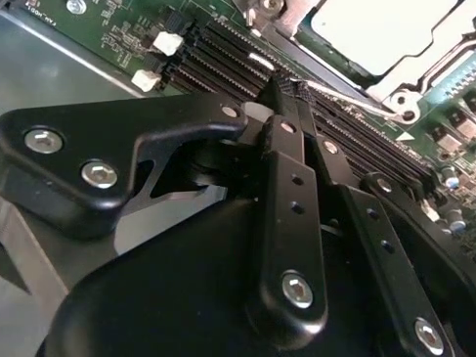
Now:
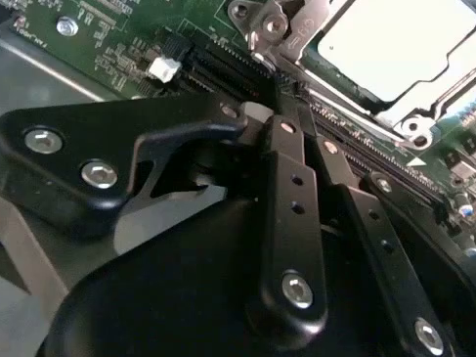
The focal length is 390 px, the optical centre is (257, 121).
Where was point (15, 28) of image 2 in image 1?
[26, 7]
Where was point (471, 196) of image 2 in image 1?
[457, 170]
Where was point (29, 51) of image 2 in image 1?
[40, 29]
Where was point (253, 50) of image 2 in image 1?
[251, 26]
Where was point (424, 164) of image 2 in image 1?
[413, 139]
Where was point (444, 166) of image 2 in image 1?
[431, 140]
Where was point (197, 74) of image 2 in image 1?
[199, 50]
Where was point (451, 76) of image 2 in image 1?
[435, 51]
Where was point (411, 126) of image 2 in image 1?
[400, 100]
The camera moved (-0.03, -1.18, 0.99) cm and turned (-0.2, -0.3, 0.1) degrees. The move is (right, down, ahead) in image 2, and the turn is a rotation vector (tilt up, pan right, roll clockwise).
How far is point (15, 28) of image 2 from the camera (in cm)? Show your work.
Match in image 1: (26, 7)
Lens distortion: small
Without the rotation = (26, 7) rotated by (0.2, 0.3, -0.1) degrees = (28, 6)
Shift in y = 6 − 28 = -22 px
Pixels from centre = 6 − 121 = -115 px
Depth = (focal length × move down − pixels from centre × move ahead) ÷ shift = (390 × (-1.18) − (-115) × 0.99) ÷ (-22) = (-460.2 − (-113.85)) ÷ (-22) = -346.35 ÷ (-22) = 15.7 cm
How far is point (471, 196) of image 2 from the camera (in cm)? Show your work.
Match in image 1: (457, 170)
Lens distortion: small
Without the rotation = (457, 170) rotated by (0.2, 0.3, -0.1) degrees = (460, 168)
Shift in y = 168 − 196 = -28 px
Pixels from centre = 168 − 121 = 47 px
Depth = (focal length × move down − pixels from centre × move ahead) ÷ shift = (390 × (-1.18) − 47 × 0.99) ÷ (-28) = (-460.2 − 46.53) ÷ (-28) = -506.73 ÷ (-28) = 18.1 cm
